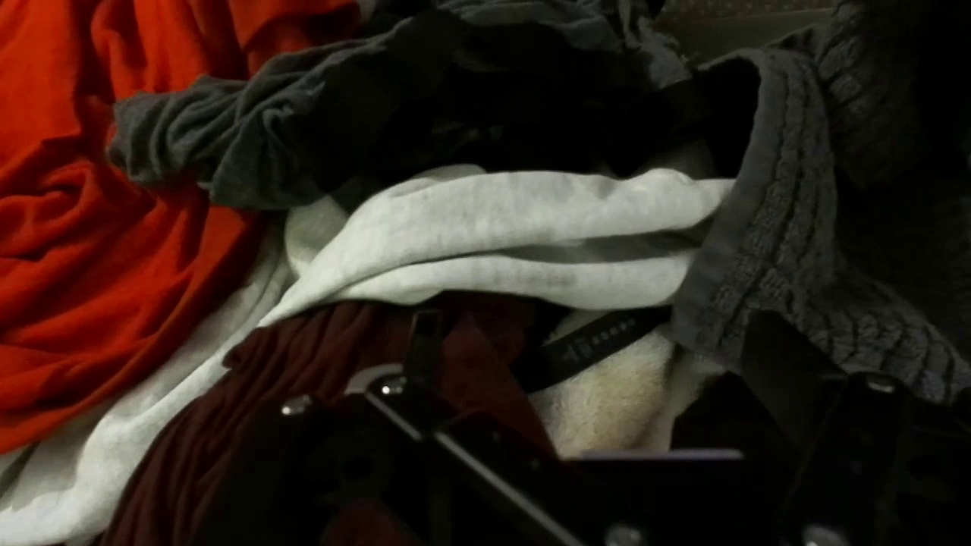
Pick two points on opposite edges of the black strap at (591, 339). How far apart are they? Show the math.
True span ≈ 1.6 cm
Edge pixels: (584, 325), (601, 359)
Apparent span = √((601 − 584)² + (359 − 325)²) = 38 px
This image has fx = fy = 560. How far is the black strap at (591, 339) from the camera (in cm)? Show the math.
Distance = focal length × true span / apparent span = 560 × 1.6 / 38 = 23.6 cm
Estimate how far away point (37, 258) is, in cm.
32.5
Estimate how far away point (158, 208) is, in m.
0.322
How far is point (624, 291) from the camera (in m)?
0.217
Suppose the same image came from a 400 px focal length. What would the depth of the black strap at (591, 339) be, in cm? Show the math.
Distance = focal length × true span / apparent span = 400 × 1.6 / 38 = 16.8 cm
